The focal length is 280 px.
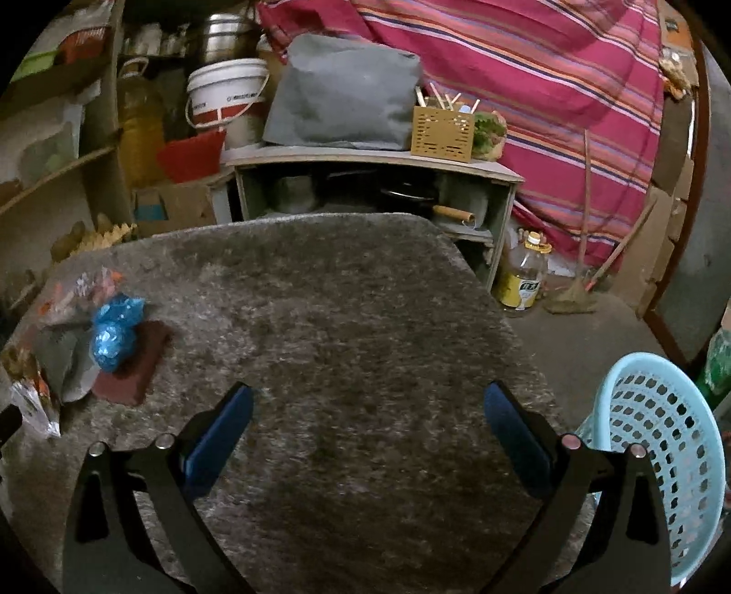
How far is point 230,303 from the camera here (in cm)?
24.5

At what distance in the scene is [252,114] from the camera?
2.419ft

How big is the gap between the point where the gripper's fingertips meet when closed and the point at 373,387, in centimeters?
5.4

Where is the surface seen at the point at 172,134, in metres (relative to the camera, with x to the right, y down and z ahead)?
(-0.707, -0.607, 0.709)

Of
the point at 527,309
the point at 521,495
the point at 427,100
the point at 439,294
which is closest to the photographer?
the point at 521,495

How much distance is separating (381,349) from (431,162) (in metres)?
0.55

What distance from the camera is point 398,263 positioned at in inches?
11.67

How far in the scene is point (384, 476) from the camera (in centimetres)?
13.1

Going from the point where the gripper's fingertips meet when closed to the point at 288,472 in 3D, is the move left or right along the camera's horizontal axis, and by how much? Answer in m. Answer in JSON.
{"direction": "left", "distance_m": 0.045}

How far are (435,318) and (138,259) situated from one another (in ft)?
1.30

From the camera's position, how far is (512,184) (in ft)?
1.93

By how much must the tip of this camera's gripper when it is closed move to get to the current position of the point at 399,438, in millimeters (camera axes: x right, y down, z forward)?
(18, 45, 21)

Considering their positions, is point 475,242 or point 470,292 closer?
point 470,292

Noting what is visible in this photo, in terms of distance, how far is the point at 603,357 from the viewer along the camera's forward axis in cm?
81.4

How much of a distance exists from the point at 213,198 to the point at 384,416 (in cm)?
64.5

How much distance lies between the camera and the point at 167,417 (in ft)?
0.48

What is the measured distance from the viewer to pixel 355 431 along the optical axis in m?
0.15

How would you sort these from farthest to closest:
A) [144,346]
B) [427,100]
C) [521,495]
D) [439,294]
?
[427,100], [439,294], [144,346], [521,495]

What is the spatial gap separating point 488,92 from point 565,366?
101.4 centimetres

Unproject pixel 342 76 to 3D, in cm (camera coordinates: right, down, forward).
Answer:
(-6.2, -58.0, 55.7)

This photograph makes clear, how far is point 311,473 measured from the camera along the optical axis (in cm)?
13.1

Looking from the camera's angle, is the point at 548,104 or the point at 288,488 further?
the point at 548,104

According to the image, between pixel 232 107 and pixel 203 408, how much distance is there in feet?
3.02

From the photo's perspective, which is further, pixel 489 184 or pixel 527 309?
pixel 527 309

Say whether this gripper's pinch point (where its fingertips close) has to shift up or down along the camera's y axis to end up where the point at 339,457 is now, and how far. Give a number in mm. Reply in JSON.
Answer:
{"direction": "down", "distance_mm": 52}

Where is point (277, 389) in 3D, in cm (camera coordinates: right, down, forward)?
(-6.0, 6.0, 17.5)

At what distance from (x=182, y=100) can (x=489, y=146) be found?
1.08 metres
